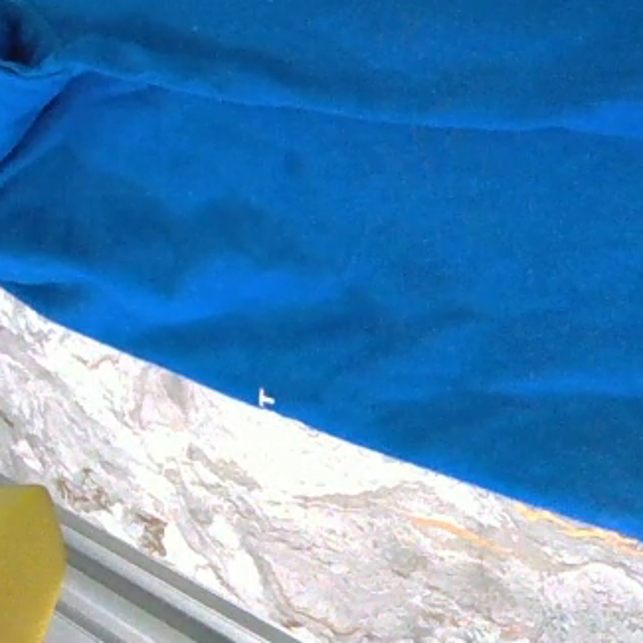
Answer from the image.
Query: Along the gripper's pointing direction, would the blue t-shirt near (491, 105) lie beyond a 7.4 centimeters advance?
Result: Yes.
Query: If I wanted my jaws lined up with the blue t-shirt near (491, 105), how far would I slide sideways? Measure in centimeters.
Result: 1.5 right
